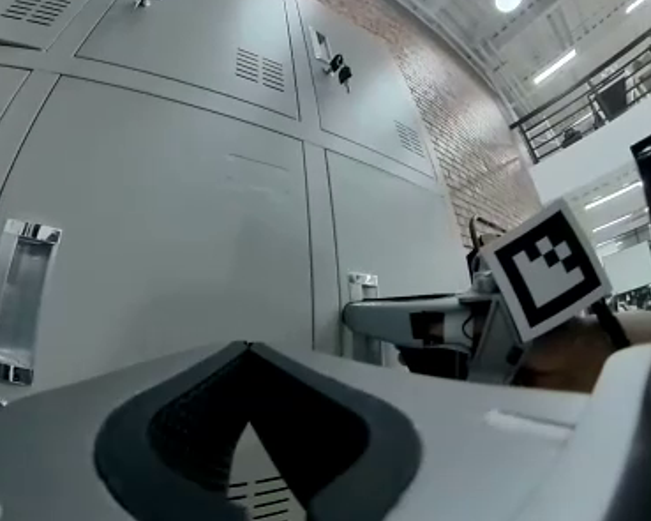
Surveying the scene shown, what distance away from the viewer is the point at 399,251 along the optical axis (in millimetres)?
339

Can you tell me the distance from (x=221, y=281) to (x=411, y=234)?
266 millimetres

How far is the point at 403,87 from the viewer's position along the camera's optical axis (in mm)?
522

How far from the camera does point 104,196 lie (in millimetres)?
141

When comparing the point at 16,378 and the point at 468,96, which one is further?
the point at 468,96

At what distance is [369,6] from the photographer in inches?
77.31

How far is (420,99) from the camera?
1693 mm

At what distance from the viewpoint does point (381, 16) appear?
2020 millimetres

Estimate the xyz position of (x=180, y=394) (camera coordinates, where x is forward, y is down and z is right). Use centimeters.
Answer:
(6.7, 4.0, -3.8)

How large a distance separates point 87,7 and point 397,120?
19.74 inches

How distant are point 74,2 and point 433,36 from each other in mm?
4558

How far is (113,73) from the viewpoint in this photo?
0.153 meters

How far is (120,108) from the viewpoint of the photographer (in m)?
0.156

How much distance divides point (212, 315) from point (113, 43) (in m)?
0.289

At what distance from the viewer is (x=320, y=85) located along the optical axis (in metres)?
0.338

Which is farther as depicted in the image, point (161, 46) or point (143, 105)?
point (161, 46)

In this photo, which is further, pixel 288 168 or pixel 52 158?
pixel 288 168

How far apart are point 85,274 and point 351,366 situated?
16.4 centimetres

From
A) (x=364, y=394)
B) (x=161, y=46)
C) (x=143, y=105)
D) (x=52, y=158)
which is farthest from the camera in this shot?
(x=161, y=46)

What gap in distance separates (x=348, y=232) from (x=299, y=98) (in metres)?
0.182

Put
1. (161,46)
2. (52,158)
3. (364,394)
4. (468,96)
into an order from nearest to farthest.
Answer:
(364,394)
(52,158)
(161,46)
(468,96)

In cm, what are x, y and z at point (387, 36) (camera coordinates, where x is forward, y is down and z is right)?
(184.1, -182.2, 65.3)

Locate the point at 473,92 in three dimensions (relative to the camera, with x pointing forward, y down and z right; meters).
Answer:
(3.059, -2.034, 2.074)
